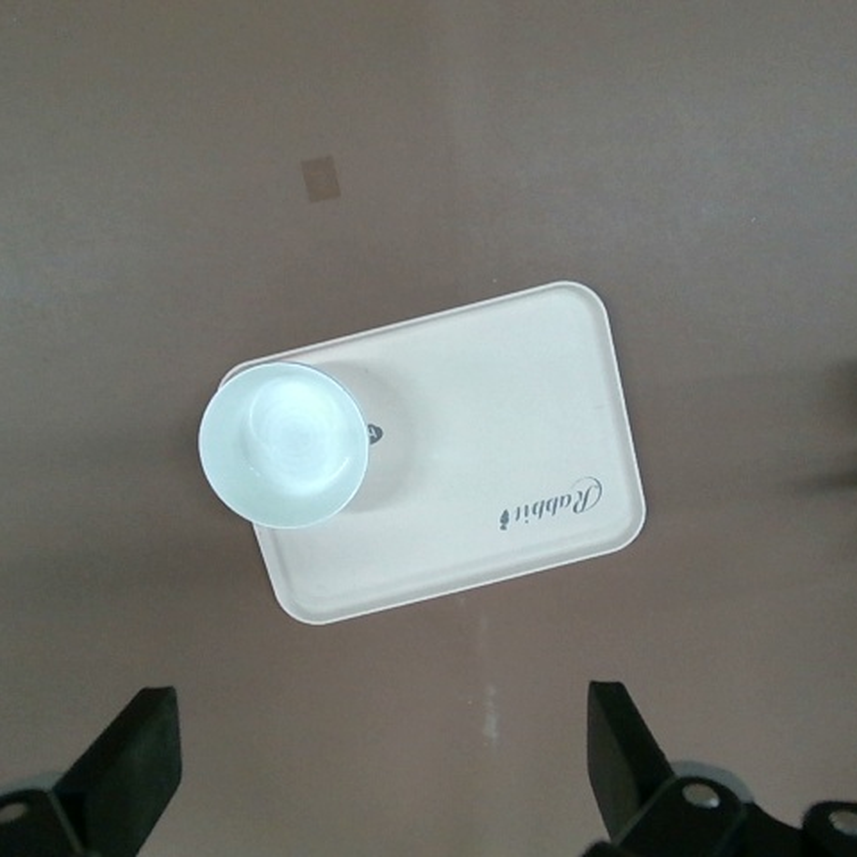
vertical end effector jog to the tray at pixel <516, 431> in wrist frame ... up 33 millimeters
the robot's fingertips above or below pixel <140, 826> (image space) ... above
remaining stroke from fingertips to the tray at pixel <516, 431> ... 386 millimeters
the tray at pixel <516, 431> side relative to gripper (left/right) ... right
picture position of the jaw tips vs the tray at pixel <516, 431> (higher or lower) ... lower
